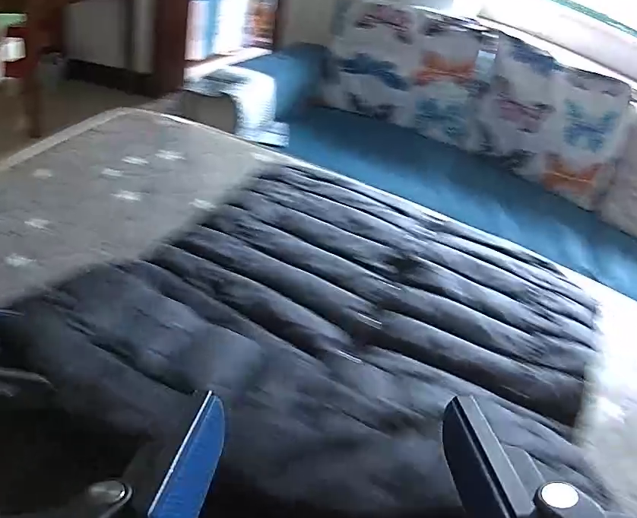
Ranking point (325, 338) and point (157, 472) by depth, the farther comes out as point (325, 338).
From where the picture was taken, the jacket at (344, 330) is about 37.5 centimeters away.
Compared with point (350, 172), point (403, 82) is farther from the lens by 24.0 centimeters.
Point (574, 7) appears at a camera distance of 181.7 centimeters.
Straight-line distance, point (157, 472) to the jacket at (344, 330): 30.0 centimeters.
The estimated depth of point (202, 337) from the camera is 32.0 centimeters.
The distance from point (546, 403) to point (574, 7) is 228.6 centimeters.
